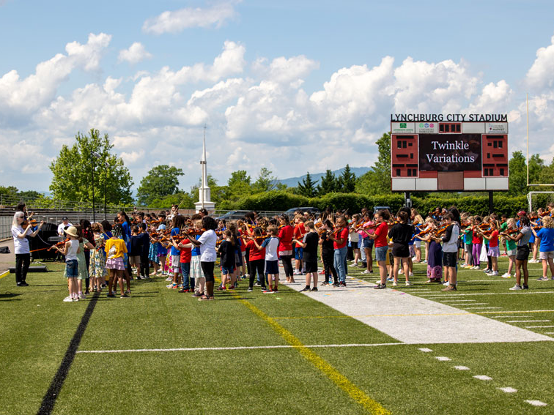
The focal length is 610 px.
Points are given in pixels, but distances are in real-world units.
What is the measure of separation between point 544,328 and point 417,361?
3.16m

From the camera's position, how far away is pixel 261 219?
16.9 meters

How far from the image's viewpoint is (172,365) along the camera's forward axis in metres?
7.14

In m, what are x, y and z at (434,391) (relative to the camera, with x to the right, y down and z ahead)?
(1.56, 1.82, 6.09)

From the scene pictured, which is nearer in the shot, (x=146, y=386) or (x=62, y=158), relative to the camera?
(x=146, y=386)

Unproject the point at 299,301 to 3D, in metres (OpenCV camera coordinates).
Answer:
(0.46, 1.92, 12.53)

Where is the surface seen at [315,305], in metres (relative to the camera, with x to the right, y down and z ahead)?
(0.75, 1.91, 11.90)

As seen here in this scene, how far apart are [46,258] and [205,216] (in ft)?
41.0

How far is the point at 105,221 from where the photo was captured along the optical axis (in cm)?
1351

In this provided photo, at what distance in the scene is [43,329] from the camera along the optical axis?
30.5ft

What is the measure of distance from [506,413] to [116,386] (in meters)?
3.76

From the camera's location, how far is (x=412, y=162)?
138 ft

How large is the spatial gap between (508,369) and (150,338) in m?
4.72

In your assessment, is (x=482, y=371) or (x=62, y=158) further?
(x=62, y=158)

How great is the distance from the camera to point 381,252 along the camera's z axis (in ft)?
49.1

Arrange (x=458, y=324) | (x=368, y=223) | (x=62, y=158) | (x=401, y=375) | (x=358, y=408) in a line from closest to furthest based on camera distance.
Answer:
(x=358, y=408) < (x=401, y=375) < (x=458, y=324) < (x=368, y=223) < (x=62, y=158)

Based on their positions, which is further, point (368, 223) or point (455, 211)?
point (368, 223)

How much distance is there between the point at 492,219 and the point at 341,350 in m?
11.1

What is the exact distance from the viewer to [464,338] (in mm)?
8652

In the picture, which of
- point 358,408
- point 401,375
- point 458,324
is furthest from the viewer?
point 458,324

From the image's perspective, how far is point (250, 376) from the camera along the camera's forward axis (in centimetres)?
666

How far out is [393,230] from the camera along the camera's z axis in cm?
1457

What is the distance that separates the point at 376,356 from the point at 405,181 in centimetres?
3572
